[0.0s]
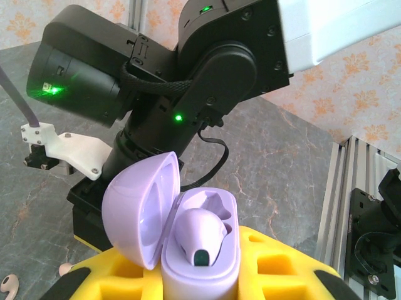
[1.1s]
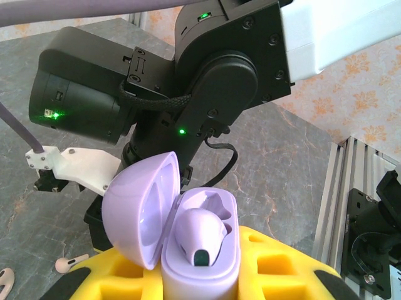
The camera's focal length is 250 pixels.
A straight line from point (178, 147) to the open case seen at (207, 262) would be 5 inches long.
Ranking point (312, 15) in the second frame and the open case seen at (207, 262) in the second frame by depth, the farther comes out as point (312, 15) in the second frame.
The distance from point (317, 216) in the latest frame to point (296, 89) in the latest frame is 15 inches.
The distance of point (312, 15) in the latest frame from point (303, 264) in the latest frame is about 5 inches.
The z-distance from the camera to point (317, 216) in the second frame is 17 inches.
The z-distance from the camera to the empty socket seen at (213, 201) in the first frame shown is 4 inches.
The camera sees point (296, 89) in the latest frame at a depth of 26 inches.
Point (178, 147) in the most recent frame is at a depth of 7 inches.
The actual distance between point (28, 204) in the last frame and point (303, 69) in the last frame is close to 13 inches.
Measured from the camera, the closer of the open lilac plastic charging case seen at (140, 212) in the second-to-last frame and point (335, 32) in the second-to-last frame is the open lilac plastic charging case seen at (140, 212) in the second-to-last frame.
